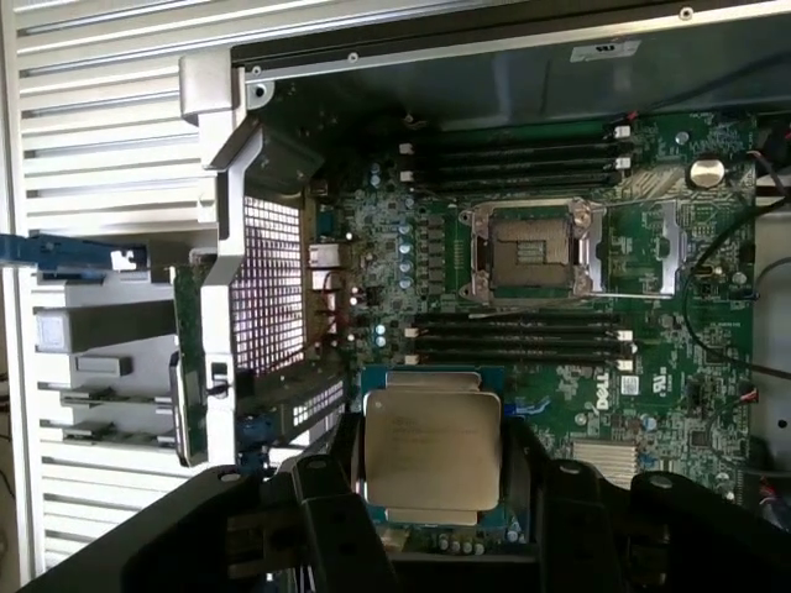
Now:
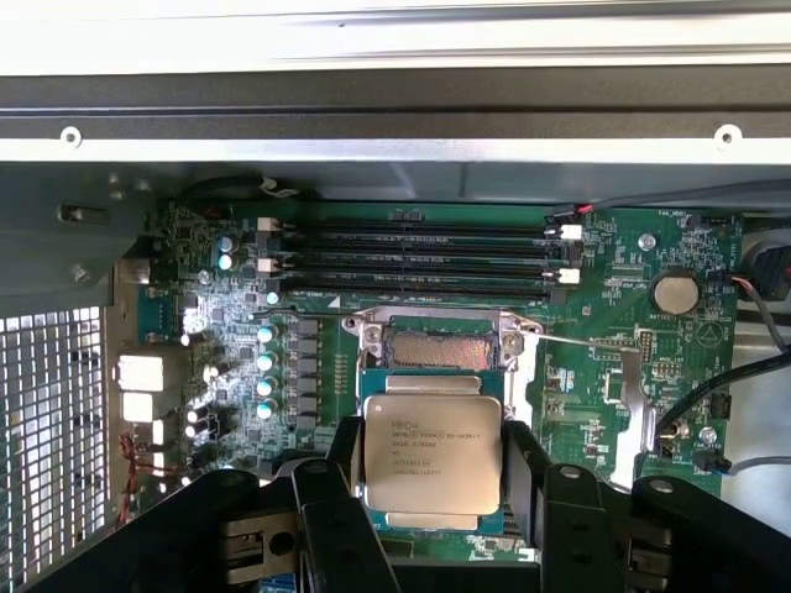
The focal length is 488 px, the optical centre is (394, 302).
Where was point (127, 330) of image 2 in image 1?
[312, 229]
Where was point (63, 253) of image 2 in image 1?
[296, 158]
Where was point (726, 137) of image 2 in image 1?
[685, 13]
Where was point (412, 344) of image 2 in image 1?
[510, 227]
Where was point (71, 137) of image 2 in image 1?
[353, 58]
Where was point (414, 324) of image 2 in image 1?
[511, 213]
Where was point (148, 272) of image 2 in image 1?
[326, 188]
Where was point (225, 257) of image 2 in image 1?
[375, 176]
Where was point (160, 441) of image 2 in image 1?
[333, 308]
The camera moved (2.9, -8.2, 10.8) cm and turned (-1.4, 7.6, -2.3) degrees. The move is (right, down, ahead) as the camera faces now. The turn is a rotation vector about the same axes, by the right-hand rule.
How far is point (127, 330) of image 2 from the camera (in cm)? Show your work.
Match in image 1: (312, 229)
Lens distortion: small
With the camera's turn undone = (312, 229) rotated by (1.4, -7.6, 2.3) degrees = (246, 210)
Shift in y = 210 - 330 = -120 px
Pixels from centre = 210 - 302 = -92 px
Depth = (focal length · move down - pixels from centre · move ahead) / shift = (488 · (-8.2) - (-92) · 10.8) / (-120) = (-4001.6 - (-993.6)) / (-120) = -3008 / (-120) = 25.1 cm
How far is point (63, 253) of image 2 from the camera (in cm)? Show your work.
Match in image 1: (296, 158)
Lens distortion: small
With the camera's turn undone = (296, 158) rotated by (1.4, -7.6, 2.3) degrees = (232, 134)
Shift in x = 232 - 63 = 169 px
Pixels from centre = 232 - 394 = -162 px
Depth = (focal length · move right - pixels from centre · move ahead) / shift = (488 · 2.9 - (-162) · 10.8) / 169 = (1415.2 - (-1749.6)) / 169 = 3164.8 / 169 = 18.7 cm
